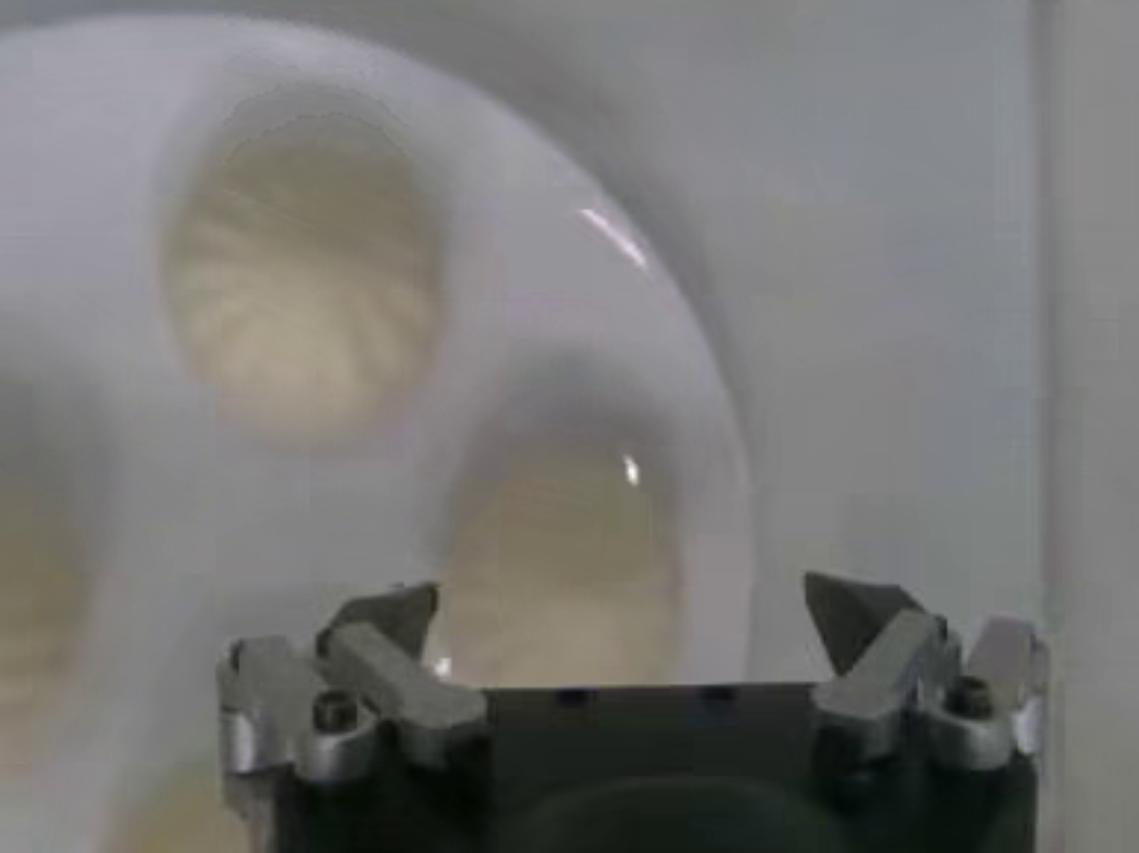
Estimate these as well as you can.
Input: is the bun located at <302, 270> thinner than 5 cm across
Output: no
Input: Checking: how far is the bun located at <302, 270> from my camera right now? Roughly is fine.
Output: approx. 30 cm
